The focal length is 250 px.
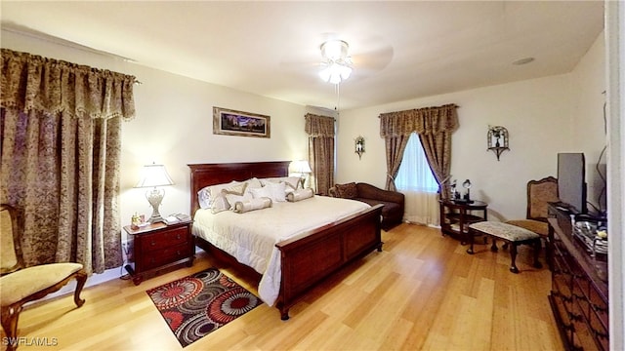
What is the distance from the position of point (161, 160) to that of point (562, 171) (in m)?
4.44

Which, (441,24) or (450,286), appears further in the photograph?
(450,286)

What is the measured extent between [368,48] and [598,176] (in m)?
2.70

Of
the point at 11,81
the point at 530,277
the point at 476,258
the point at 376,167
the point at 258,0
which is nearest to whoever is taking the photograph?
the point at 258,0

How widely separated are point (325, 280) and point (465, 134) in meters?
3.47

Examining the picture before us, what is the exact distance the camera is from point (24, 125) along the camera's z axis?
7.32 feet

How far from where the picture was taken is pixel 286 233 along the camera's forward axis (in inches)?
89.7

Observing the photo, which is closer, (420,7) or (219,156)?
(420,7)

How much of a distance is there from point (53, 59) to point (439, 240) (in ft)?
16.9

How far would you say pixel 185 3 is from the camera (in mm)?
1833

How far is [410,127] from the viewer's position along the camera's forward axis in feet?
15.4

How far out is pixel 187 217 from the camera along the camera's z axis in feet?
10.4

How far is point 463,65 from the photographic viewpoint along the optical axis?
3062mm

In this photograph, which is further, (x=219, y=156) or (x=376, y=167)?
(x=376, y=167)

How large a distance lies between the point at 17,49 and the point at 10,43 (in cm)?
5

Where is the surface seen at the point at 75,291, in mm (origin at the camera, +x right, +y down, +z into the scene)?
(-2191, 1071, 2301)

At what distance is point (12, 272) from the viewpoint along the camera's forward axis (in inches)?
82.4

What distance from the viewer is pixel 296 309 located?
227 centimetres

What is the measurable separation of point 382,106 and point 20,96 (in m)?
5.04

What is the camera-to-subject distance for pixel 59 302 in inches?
92.4

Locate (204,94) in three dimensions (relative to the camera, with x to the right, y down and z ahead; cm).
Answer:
(-154, -116, 354)

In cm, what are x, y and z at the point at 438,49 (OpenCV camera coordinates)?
(131, -131, 258)

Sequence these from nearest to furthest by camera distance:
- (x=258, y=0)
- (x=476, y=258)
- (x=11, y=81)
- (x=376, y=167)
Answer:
1. (x=258, y=0)
2. (x=11, y=81)
3. (x=476, y=258)
4. (x=376, y=167)
